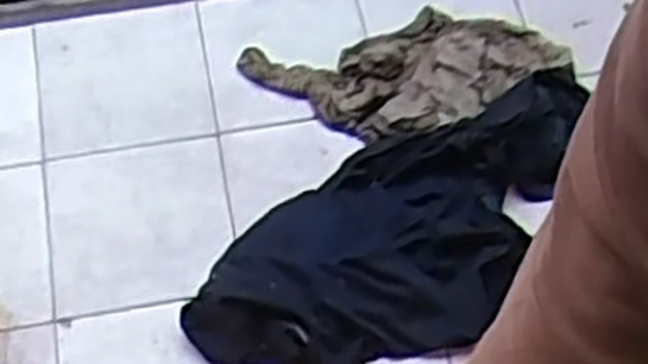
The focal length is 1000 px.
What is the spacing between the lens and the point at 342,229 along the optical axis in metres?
1.082

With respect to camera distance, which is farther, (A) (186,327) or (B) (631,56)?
(A) (186,327)

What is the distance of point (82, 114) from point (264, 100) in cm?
21.6

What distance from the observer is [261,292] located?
1.035 metres

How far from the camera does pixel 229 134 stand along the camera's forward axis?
46.19 inches

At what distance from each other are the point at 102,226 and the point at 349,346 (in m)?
0.320

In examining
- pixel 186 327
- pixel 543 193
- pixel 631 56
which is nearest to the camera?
pixel 631 56

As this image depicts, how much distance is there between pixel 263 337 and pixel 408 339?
0.490 feet

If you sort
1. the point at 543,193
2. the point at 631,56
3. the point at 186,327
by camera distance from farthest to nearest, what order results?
the point at 543,193 → the point at 186,327 → the point at 631,56

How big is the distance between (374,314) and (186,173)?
0.941ft

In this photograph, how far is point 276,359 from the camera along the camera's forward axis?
1010mm

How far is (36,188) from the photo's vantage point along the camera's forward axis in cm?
112.3

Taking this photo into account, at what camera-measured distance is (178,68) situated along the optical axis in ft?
3.978

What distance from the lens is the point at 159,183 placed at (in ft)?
3.747

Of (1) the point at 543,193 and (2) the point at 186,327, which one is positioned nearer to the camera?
(2) the point at 186,327

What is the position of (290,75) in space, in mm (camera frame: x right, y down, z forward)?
(-41, -128, 1208)

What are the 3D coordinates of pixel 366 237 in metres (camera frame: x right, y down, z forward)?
(0.046, 0.060, 1.072)

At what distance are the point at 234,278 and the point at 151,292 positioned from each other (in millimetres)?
93

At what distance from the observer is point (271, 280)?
3.420 ft

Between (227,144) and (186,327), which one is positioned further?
(227,144)

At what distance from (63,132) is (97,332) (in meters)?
0.259

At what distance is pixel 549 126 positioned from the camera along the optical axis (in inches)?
45.39

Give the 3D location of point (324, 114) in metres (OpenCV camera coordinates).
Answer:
(0.000, -0.080, 1.182)
